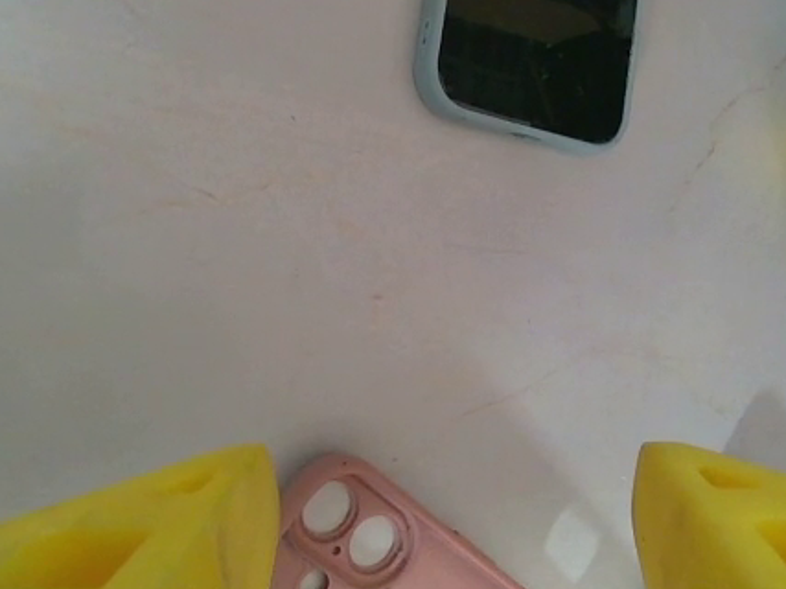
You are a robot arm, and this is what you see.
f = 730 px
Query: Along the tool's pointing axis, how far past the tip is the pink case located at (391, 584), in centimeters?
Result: About 6.1 cm.
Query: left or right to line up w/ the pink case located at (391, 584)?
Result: Left.
